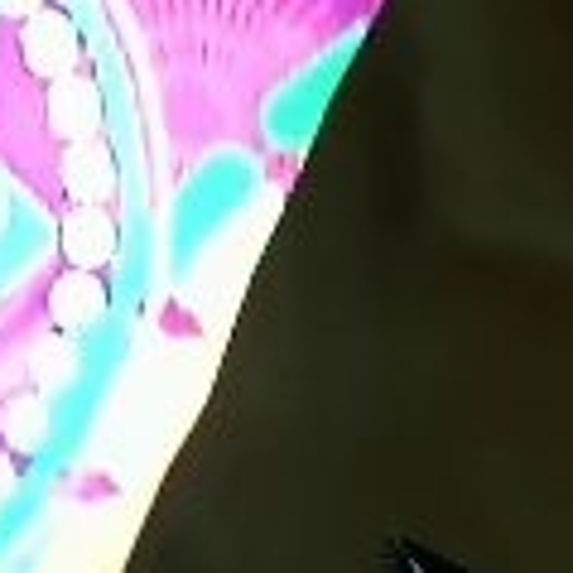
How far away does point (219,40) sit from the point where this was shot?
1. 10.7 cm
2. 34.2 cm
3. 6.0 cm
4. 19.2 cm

2

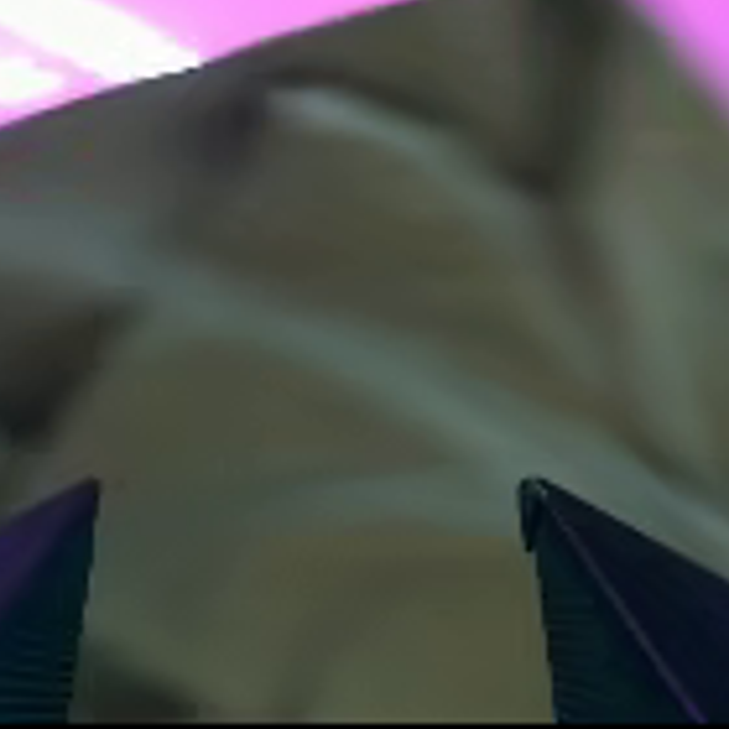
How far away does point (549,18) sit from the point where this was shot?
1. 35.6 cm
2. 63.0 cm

1

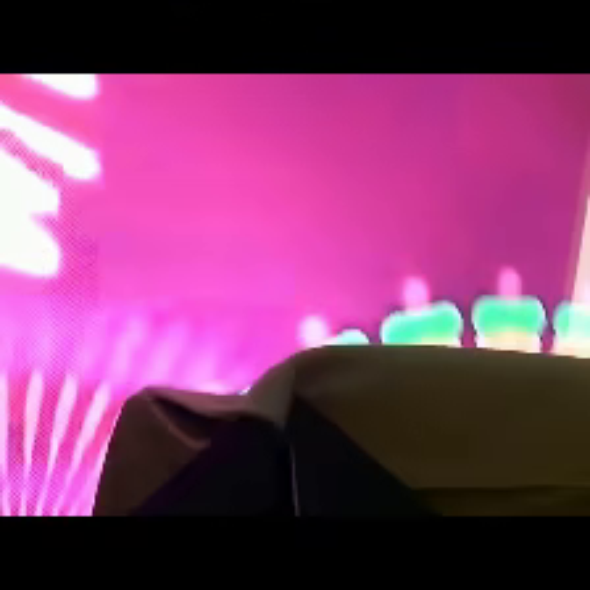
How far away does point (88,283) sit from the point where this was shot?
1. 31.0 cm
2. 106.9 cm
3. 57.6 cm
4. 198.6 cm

1

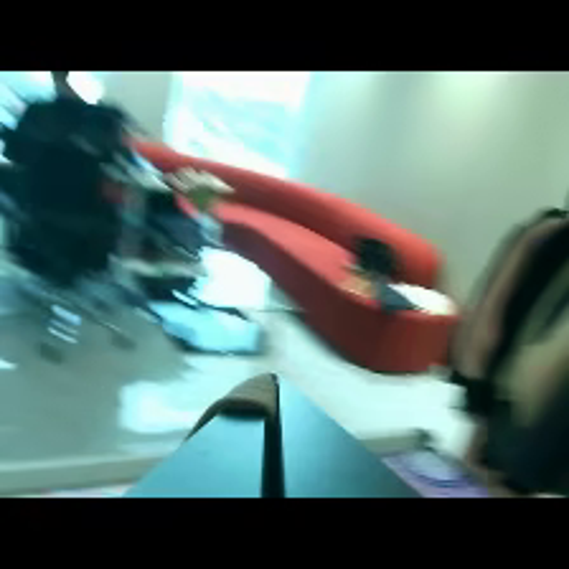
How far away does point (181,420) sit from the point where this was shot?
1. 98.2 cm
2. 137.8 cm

2

